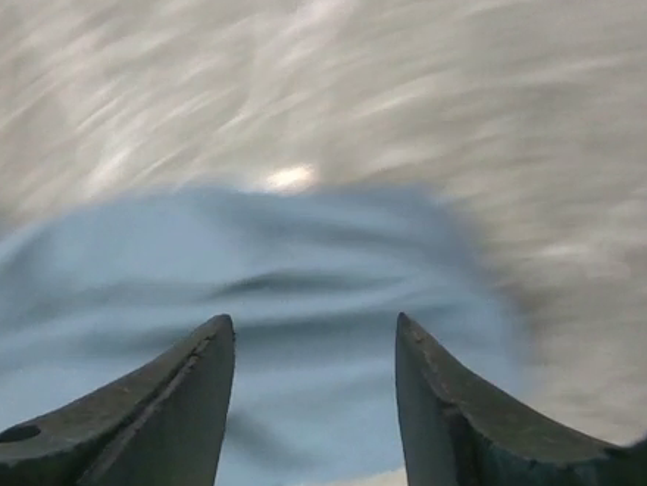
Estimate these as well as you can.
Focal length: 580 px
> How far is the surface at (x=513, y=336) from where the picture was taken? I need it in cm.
27.8 cm
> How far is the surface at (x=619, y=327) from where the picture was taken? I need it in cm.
26.8 cm
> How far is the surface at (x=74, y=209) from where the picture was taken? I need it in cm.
32.0 cm
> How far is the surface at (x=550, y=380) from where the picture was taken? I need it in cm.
27.6 cm
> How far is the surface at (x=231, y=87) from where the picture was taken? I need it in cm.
29.9 cm
